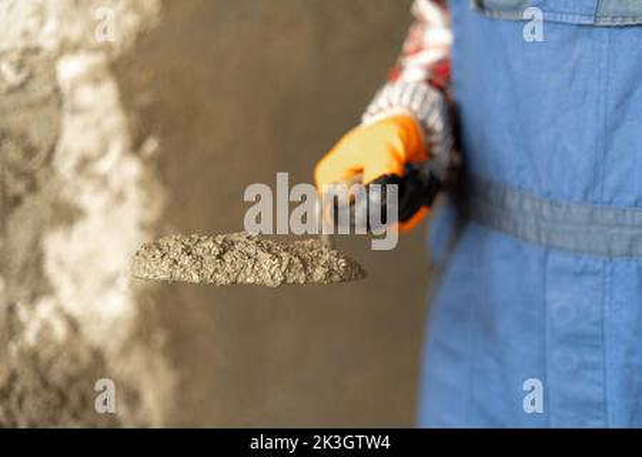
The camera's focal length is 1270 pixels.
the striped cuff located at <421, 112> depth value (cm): 121.5
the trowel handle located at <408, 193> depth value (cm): 116.0
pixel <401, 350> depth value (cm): 154.0
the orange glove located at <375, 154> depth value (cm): 113.9
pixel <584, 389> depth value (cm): 113.2
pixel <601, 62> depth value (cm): 106.6
